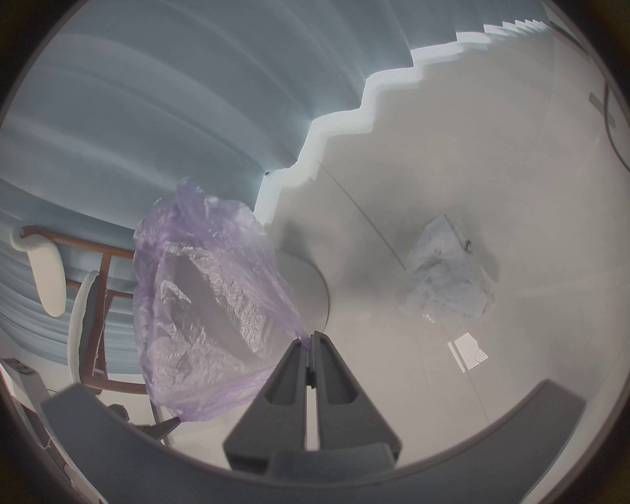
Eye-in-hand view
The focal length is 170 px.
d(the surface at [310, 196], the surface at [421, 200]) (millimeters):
230
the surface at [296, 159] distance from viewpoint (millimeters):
371
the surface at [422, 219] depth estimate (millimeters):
223
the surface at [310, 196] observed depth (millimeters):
372
